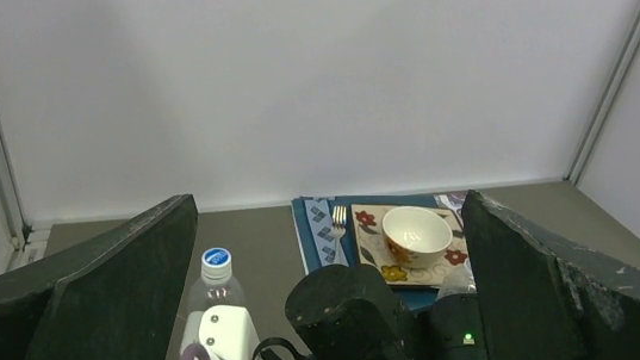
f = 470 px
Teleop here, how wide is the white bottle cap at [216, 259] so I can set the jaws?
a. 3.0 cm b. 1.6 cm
a. 3.0 cm

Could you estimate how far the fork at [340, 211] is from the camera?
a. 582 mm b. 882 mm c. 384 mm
b. 882 mm

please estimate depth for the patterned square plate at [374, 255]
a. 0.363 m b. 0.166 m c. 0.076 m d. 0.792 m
d. 0.792 m

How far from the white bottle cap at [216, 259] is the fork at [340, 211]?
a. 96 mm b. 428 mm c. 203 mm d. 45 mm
b. 428 mm

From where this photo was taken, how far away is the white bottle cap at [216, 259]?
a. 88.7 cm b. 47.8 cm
b. 47.8 cm

